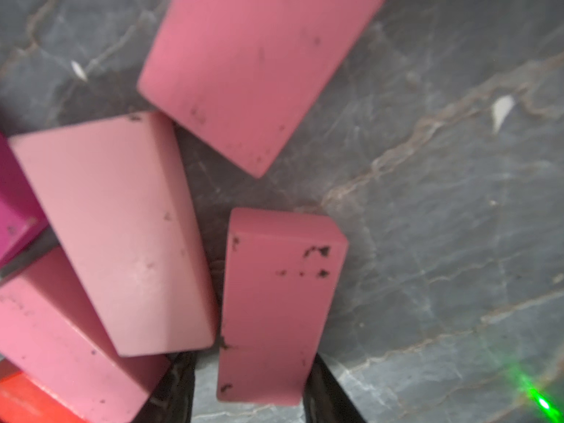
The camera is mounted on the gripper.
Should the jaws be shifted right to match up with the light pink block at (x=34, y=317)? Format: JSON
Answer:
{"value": false}
